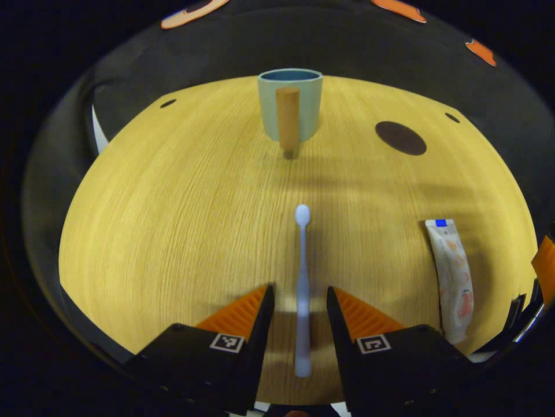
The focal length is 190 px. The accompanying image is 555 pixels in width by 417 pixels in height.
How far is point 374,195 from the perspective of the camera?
185 mm

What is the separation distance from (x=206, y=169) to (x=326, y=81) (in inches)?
15.97

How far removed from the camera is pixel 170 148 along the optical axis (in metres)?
0.27

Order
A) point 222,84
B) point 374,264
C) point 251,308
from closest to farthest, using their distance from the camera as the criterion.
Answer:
point 251,308 < point 374,264 < point 222,84

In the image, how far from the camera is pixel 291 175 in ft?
0.68

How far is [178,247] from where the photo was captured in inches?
6.93

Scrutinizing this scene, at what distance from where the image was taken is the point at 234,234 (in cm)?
17.8

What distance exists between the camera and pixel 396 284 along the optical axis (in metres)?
0.14

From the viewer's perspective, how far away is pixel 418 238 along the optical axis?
0.15 m

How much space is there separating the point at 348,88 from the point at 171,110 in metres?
0.45

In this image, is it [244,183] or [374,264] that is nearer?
[374,264]

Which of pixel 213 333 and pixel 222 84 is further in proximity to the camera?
pixel 222 84

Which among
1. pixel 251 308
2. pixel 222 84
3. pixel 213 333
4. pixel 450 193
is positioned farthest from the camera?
pixel 222 84

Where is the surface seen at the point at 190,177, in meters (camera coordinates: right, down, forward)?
(-0.116, -0.046, 0.223)

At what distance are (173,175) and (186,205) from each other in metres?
0.07

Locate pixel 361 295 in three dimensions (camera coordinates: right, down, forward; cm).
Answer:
(7.3, 8.9, 13.5)

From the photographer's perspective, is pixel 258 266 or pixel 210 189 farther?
pixel 210 189

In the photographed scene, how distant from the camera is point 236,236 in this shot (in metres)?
0.18

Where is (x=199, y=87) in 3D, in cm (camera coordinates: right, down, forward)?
(-26.8, -43.7, 43.2)

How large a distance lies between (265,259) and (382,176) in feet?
0.57

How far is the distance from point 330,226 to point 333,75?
52.1 cm

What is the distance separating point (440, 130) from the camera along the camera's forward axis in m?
0.25

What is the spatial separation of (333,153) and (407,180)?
0.347 ft
